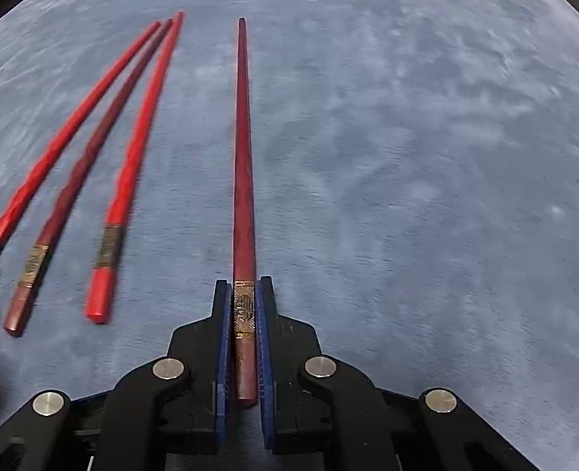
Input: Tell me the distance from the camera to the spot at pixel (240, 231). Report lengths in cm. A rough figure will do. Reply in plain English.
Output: Close to 14 centimeters.
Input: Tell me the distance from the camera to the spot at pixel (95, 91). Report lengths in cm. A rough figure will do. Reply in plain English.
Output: Close to 20 centimeters.
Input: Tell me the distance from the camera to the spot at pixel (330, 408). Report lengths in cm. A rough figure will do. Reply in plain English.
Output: Close to 7 centimeters.
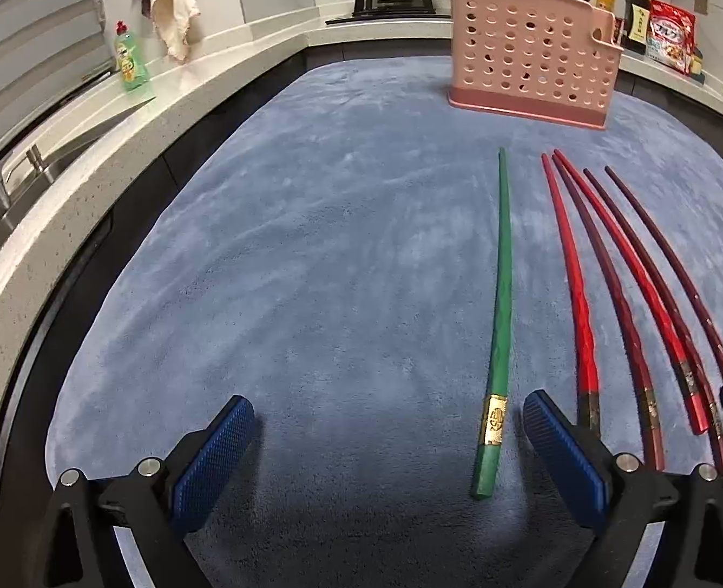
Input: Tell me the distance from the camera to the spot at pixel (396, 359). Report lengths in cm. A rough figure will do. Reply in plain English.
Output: Close to 14 centimeters.
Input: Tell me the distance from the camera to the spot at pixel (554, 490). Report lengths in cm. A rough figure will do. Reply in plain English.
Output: Close to 9 centimeters.
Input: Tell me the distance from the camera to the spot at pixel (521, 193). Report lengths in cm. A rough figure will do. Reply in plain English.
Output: Close to 19 centimeters.
